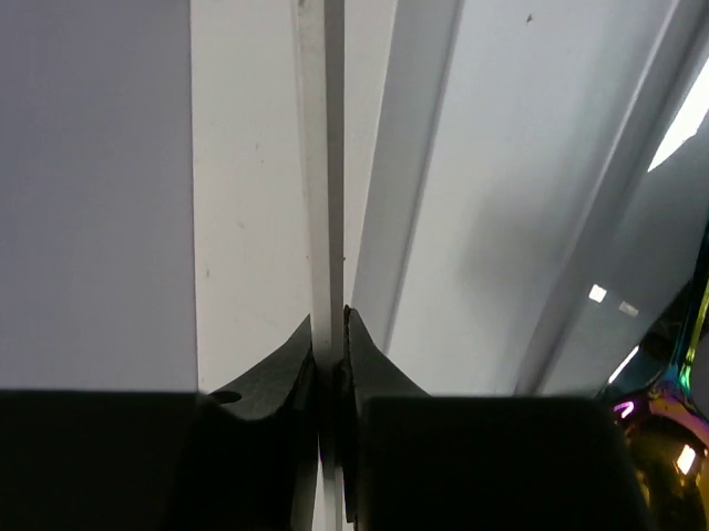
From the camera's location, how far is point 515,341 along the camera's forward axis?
0.19 metres

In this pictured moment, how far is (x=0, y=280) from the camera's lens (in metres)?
0.28

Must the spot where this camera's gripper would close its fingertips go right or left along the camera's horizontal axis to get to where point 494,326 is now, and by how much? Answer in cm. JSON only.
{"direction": "right", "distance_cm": 6.8}

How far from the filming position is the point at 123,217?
1.057 feet

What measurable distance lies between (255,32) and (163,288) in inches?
8.90

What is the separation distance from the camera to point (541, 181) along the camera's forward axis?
160mm

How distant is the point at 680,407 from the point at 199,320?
37.3 cm

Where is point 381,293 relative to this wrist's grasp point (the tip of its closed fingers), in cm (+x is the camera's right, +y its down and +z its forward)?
(2.0, -0.6, 7.0)

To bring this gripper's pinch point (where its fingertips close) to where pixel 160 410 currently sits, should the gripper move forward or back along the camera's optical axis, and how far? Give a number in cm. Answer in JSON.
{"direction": "back", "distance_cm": 11.6}

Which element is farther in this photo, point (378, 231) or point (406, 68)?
point (378, 231)

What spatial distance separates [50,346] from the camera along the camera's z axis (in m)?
0.33

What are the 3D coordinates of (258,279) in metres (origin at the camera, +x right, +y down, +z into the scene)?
(-0.071, 0.005, 0.319)

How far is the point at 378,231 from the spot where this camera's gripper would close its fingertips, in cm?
6.8

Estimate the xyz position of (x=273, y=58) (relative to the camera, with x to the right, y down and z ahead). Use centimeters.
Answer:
(-4.6, -12.2, 24.4)

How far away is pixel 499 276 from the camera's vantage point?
18.3cm

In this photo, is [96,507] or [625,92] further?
[625,92]

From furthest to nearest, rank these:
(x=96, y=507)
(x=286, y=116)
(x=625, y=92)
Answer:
(x=286, y=116), (x=625, y=92), (x=96, y=507)

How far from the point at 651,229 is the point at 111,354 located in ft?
1.28

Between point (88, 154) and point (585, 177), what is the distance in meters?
0.29

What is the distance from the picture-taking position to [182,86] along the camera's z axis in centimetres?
30.8

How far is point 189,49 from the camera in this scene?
0.982ft

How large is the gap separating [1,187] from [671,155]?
1.106 ft

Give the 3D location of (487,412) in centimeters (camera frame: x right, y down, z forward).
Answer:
(1.0, 1.1, 3.4)

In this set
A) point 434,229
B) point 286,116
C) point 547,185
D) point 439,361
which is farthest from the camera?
point 286,116

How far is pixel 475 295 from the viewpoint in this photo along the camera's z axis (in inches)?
7.65

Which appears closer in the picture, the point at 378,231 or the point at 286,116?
the point at 378,231

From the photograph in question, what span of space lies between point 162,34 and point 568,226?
0.916ft
